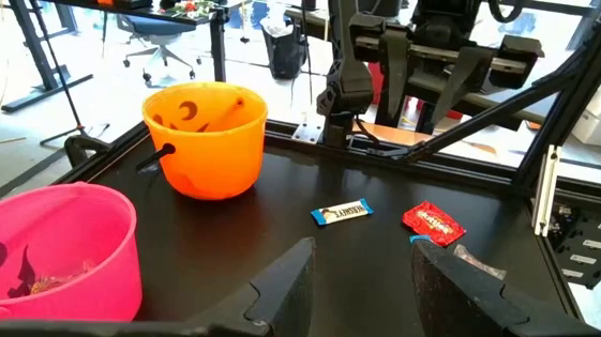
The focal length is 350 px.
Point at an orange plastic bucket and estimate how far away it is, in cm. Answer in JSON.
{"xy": [204, 117], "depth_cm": 58.3}
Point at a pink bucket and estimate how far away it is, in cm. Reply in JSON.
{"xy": [54, 233], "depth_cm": 37.4}
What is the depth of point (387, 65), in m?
0.354
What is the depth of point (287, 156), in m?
0.657
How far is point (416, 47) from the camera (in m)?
0.351
